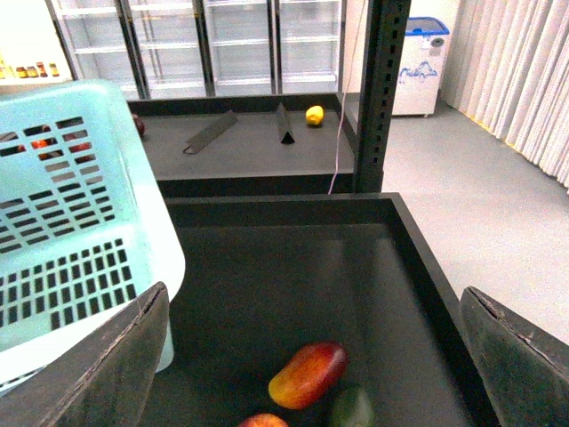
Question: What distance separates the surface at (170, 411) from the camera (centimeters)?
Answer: About 47 cm.

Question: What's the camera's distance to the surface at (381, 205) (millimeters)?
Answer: Depth: 821 mm.

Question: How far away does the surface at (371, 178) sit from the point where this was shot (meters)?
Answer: Estimated at 0.83 m.

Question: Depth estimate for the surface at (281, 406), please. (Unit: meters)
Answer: Its depth is about 0.48 m.

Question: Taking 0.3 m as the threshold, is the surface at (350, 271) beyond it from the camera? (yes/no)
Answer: Yes

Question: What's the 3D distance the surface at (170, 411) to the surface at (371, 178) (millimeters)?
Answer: I'd say 618 mm.

